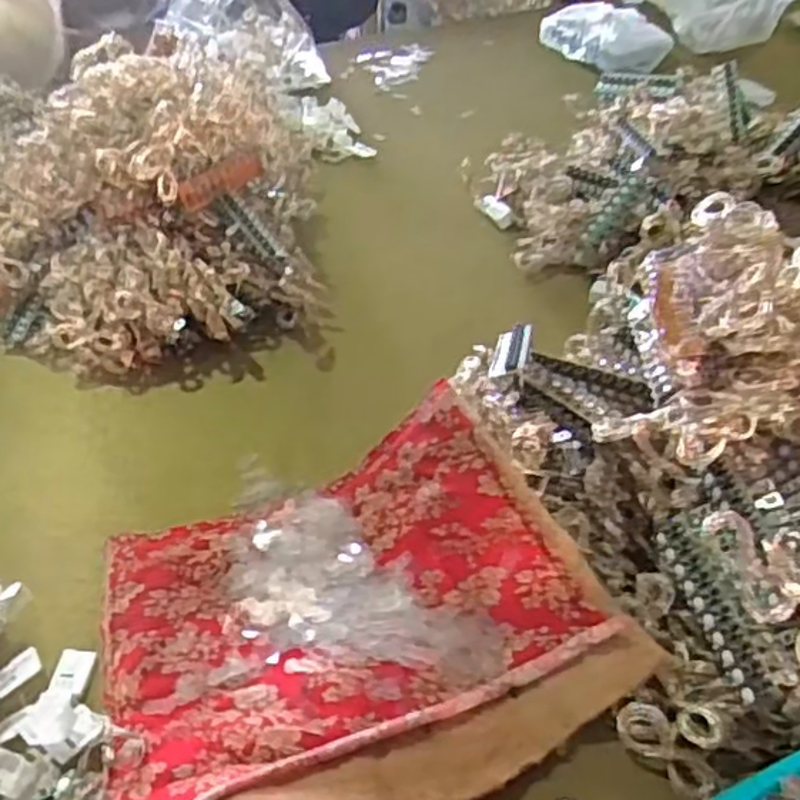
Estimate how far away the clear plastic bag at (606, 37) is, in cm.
107.2
